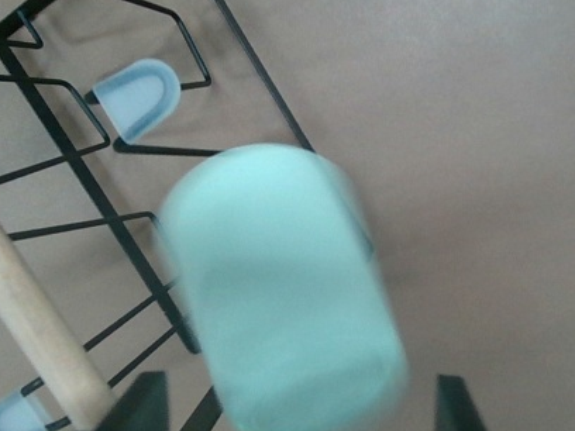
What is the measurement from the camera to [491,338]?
12.40 inches

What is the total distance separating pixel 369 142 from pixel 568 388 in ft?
0.614

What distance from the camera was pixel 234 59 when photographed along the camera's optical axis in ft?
1.032

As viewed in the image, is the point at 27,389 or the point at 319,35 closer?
the point at 27,389

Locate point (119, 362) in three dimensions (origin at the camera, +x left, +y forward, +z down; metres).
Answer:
(0.110, 0.376, 0.097)

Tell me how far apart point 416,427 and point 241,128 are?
21.3 cm

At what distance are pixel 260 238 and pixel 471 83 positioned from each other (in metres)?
0.170

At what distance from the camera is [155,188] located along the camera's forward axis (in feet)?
1.128

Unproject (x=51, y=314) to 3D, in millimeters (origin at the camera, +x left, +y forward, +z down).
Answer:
(67, 163, 28)

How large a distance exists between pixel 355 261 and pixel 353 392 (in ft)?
0.145

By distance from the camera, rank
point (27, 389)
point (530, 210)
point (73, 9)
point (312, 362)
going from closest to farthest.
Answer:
1. point (312, 362)
2. point (27, 389)
3. point (530, 210)
4. point (73, 9)

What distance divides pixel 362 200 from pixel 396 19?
103 millimetres

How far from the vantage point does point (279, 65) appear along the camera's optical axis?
12.17 inches

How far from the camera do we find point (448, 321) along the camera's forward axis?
1.045ft

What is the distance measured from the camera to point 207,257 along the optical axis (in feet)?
0.607

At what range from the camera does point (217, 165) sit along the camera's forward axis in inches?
7.52

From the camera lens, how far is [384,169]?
1.011 feet

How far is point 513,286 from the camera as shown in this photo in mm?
305

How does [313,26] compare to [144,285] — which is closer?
[313,26]

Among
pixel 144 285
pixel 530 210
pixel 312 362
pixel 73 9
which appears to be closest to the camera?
pixel 312 362

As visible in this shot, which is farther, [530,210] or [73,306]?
[73,306]

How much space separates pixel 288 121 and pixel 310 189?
0.126 meters

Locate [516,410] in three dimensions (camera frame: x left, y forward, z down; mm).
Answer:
(-139, 320, 118)
